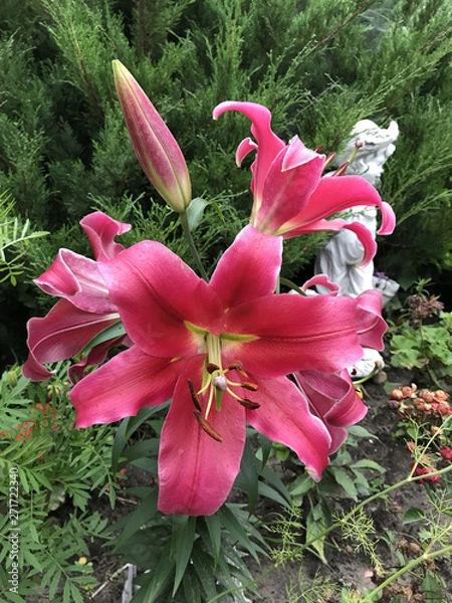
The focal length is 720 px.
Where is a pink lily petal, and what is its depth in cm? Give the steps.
Location: (198, 452)
Opposite edges: (192, 515), (198, 358)
Apparent span = sqrt((198 - 192)**2 + (515 - 358)**2) = 157 px
True span ~ 10.3 cm
Depth = focal length * true span / apparent span = 720 * 10.3 / 157 = 47.2 cm
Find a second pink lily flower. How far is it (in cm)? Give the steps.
Location: (299, 185)
Opposite edges: (213, 115), (376, 247)
Apparent span = sqrt((376 - 213)**2 + (247 - 115)**2) = 210 px
True span ~ 15.1 cm
Depth = focal length * true span / apparent span = 720 * 15.1 / 210 = 51.8 cm
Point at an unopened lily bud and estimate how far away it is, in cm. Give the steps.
Location: (153, 141)
Opposite edges: (115, 60), (185, 209)
Apparent span = sqrt((185 - 115)**2 + (209 - 60)**2) = 165 px
True span ~ 11.5 cm
Depth = focal length * true span / apparent span = 720 * 11.5 / 165 = 50.2 cm
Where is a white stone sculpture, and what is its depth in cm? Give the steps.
Location: (347, 240)
Opposite edges: (351, 373), (367, 120)
Apparent span = sqrt((367 - 351)**2 + (373 - 120)**2) = 254 px
True span ~ 49.7 cm
Depth = focal length * true span / apparent span = 720 * 49.7 / 254 = 140.9 cm
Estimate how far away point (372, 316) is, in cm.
52.8
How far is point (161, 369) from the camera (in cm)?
48.1
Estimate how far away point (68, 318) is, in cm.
53.5
